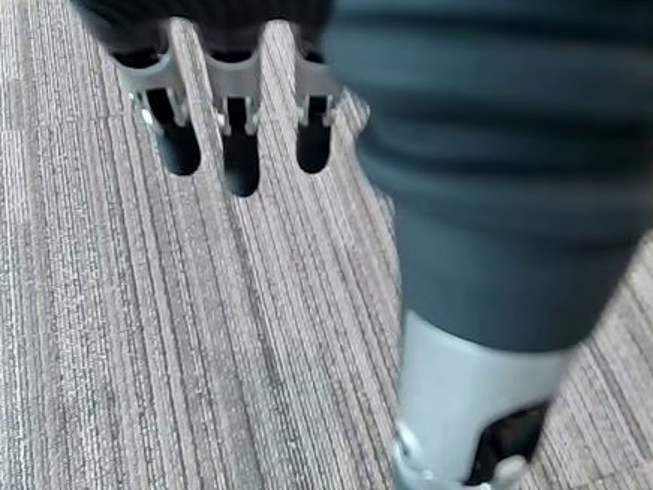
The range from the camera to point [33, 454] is 33.9 cm.
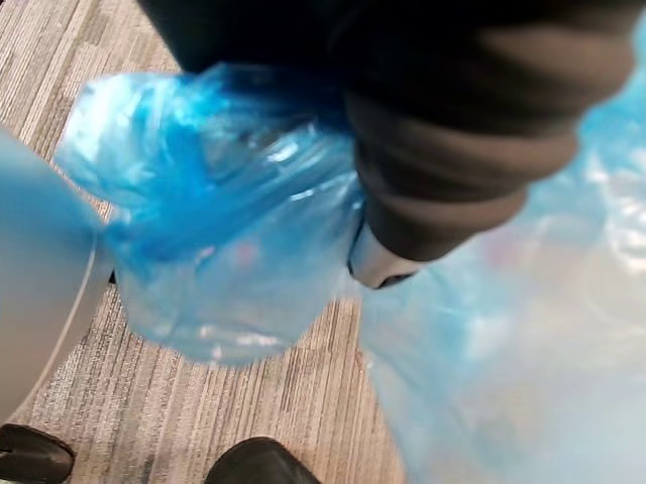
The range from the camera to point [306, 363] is 65.5 cm.
